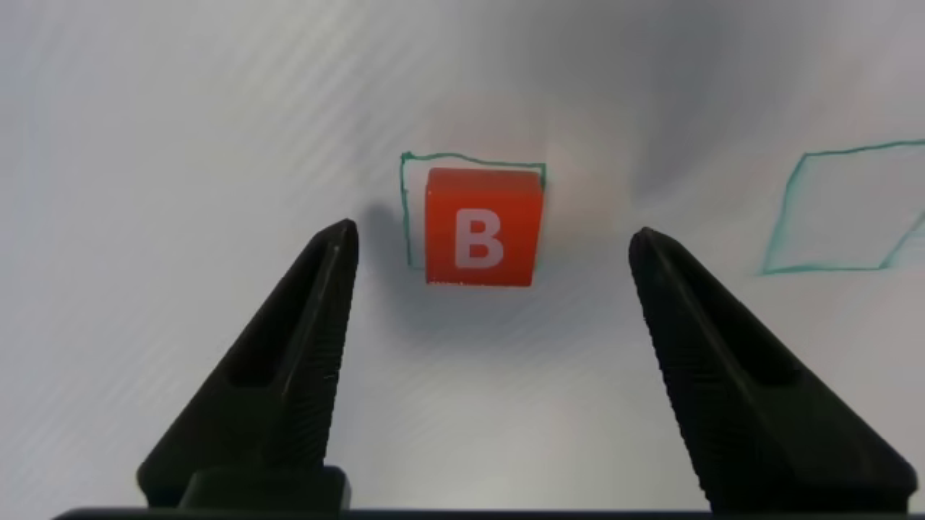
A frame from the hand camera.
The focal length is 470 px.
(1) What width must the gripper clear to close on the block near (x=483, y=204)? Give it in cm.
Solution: 3.0cm
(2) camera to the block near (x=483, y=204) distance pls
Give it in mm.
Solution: 119mm
